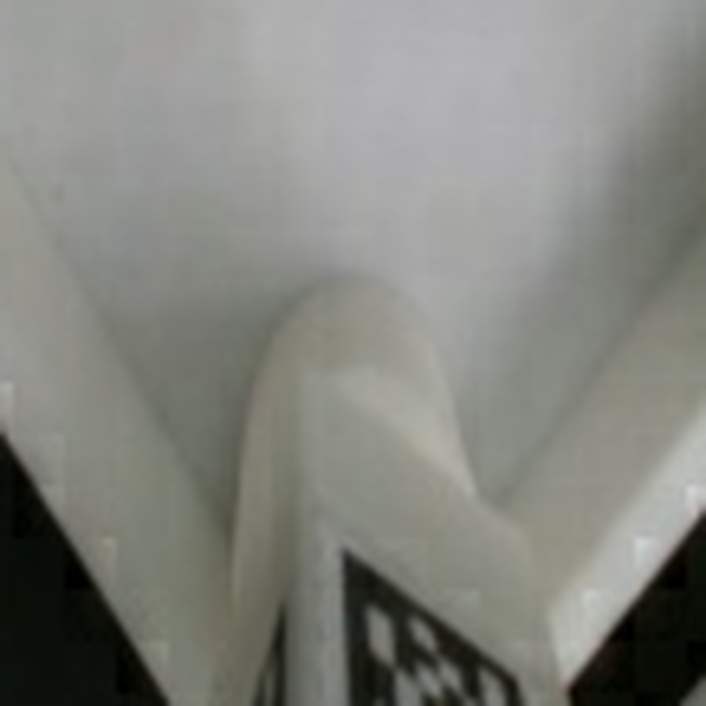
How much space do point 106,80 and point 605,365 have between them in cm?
7.9

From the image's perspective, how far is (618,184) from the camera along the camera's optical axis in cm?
15.4

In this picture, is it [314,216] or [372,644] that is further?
[314,216]

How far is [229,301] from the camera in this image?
15.5cm

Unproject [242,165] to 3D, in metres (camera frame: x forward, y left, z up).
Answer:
(0.151, 0.016, 0.016)

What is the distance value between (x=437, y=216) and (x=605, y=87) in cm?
2.6

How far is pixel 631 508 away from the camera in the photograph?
0.134m

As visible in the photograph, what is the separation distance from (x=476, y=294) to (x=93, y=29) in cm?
6.0

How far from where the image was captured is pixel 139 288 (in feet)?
0.505

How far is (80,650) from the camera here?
165 mm

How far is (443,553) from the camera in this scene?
112mm

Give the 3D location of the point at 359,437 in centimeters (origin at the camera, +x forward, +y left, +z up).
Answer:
(11.9, -0.1, -0.6)

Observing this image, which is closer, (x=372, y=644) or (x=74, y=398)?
(x=372, y=644)

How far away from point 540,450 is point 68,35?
0.079 metres

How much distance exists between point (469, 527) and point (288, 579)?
0.092ft

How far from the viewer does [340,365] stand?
0.461 ft

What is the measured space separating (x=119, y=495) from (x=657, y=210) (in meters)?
0.083

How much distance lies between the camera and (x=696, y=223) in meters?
0.156

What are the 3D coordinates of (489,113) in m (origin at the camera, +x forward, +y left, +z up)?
(0.152, -0.020, 0.020)

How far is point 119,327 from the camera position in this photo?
155 millimetres
